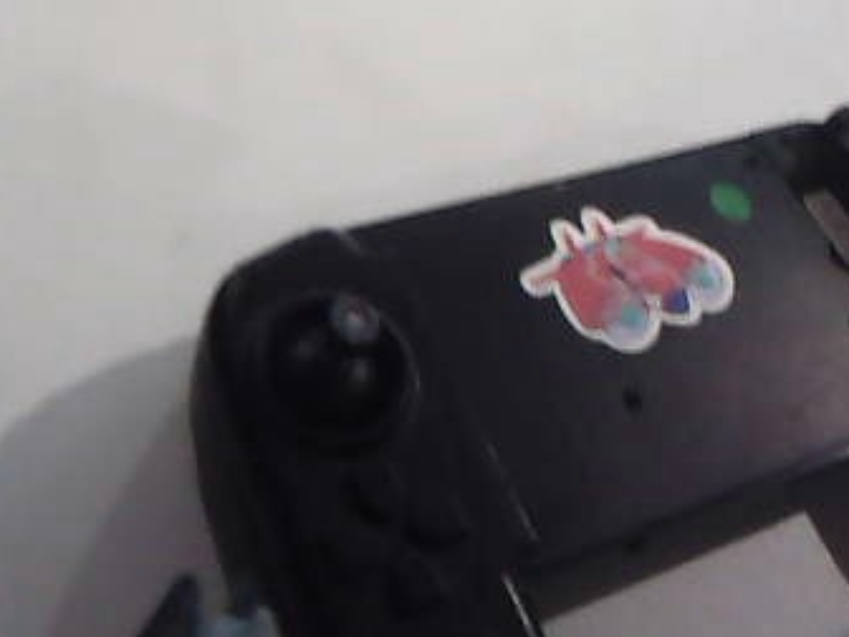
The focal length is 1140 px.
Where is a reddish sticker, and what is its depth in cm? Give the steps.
Pixel: (627, 279)
Endpoints: (554, 247), (700, 316)
Span in the image = √((700 - 554)² + (316 - 247)²) = 161 px
Physical span ≈ 3.6 cm
Depth = focal length · physical span / span in the image = 1140 · 3.6 / 161 = 25.5 cm
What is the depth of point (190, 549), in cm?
23.0
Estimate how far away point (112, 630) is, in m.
0.22
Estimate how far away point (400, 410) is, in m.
0.21
